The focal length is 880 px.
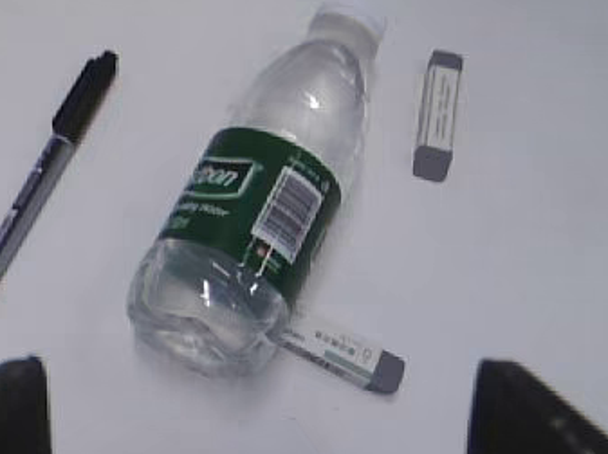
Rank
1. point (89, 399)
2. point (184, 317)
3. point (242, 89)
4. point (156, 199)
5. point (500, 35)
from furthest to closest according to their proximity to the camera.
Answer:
point (500, 35)
point (242, 89)
point (156, 199)
point (89, 399)
point (184, 317)

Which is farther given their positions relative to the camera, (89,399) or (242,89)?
(242,89)

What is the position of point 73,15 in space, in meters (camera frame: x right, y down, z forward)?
(-0.107, -0.098, 0.401)

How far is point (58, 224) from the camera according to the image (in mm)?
360

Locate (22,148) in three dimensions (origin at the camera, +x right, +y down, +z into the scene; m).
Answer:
(-0.120, -0.033, 0.370)

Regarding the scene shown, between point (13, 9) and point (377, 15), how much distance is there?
166 mm

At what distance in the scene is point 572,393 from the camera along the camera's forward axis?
0.378 metres

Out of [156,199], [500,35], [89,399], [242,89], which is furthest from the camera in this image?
[500,35]

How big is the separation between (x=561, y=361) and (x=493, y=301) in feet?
0.118

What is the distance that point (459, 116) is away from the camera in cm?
42.4

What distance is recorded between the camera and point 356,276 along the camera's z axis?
0.379 metres

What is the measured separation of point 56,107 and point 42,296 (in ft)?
0.286

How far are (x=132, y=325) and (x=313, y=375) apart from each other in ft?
0.250

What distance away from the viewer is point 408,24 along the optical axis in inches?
17.29

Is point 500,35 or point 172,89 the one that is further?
point 500,35

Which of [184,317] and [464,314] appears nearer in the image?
[184,317]

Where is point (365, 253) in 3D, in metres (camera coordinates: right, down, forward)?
(0.026, 0.011, 0.385)

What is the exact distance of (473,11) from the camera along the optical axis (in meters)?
0.451

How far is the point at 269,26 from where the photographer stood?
1.383 ft

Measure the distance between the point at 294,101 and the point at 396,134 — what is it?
0.085 metres

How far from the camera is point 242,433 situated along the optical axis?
1.123ft

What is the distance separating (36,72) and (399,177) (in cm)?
16.9

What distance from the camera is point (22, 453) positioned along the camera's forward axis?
105 mm
